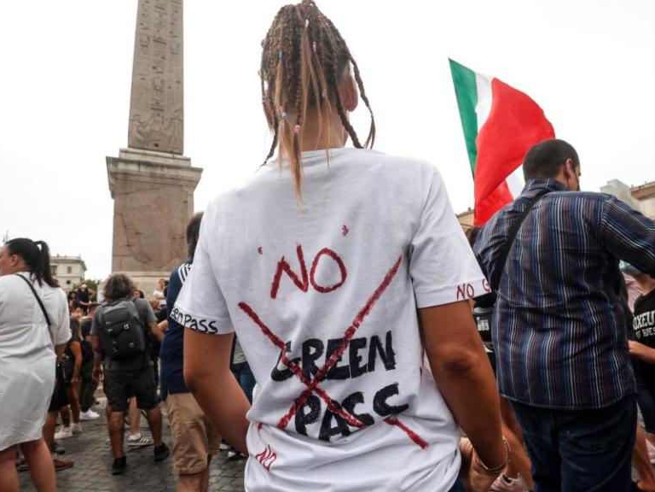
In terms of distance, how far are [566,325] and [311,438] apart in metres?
1.32

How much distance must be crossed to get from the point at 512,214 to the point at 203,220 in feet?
5.22

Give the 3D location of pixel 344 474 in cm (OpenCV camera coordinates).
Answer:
(4, 48, 95)

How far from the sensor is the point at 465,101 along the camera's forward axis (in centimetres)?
537

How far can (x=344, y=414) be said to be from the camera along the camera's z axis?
992mm

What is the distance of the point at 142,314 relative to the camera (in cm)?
485

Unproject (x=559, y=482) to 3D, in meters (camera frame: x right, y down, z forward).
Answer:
(1.02, 1.03, 1.97)

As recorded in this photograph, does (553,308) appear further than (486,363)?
Yes

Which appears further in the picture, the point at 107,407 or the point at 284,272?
the point at 107,407

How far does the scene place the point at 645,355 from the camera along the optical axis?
2283mm

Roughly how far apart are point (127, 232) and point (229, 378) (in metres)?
7.84

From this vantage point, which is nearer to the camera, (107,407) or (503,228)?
(503,228)

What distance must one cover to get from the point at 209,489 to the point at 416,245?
12.4 feet

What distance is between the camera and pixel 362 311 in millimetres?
1025

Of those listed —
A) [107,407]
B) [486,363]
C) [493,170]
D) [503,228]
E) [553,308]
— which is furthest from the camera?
[107,407]

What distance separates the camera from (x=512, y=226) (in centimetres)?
216

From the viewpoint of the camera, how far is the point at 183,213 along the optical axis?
881cm

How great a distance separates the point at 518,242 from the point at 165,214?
25.2ft

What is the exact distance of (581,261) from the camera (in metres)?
1.84

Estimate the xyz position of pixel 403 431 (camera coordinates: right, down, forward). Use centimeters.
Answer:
(17, 40, 98)

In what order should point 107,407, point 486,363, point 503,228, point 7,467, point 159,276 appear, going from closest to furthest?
point 486,363 < point 503,228 < point 7,467 < point 107,407 < point 159,276

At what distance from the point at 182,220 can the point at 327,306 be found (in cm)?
824

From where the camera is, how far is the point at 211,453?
352 centimetres
